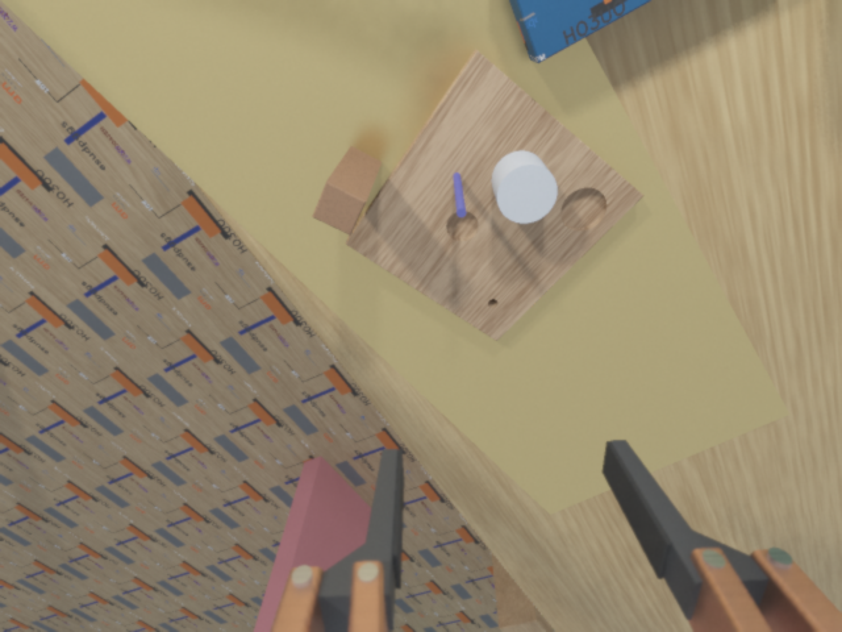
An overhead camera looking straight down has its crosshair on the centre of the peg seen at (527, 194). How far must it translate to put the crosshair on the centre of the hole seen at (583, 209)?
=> approx. 4.9 centimeters
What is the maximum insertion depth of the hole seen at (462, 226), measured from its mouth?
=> approx. 0.7 centimeters
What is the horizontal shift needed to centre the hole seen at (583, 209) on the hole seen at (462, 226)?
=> approx. 7.9 centimeters
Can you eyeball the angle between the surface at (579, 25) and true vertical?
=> approx. 90 degrees
